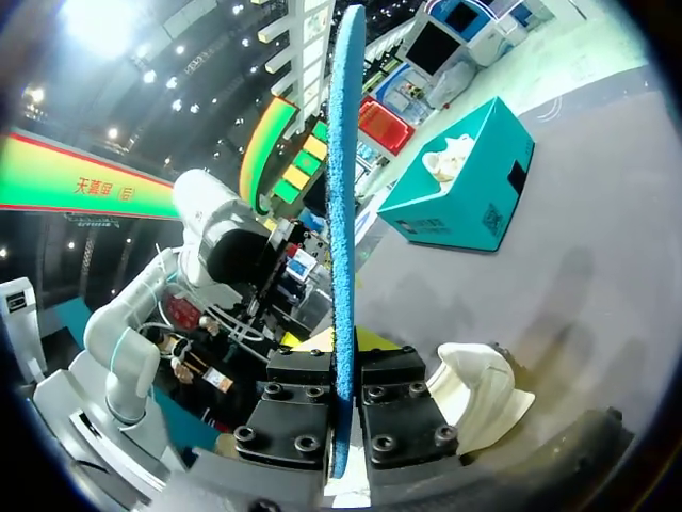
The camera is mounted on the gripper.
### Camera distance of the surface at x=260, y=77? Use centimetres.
530.1 centimetres.

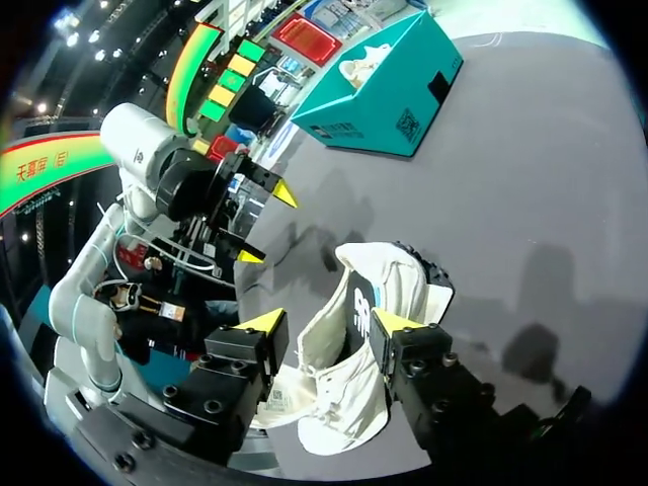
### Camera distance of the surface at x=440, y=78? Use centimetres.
27.5 centimetres.

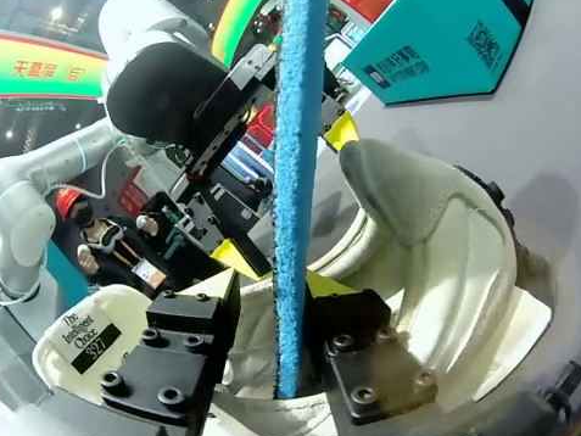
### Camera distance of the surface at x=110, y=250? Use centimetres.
118.0 centimetres.

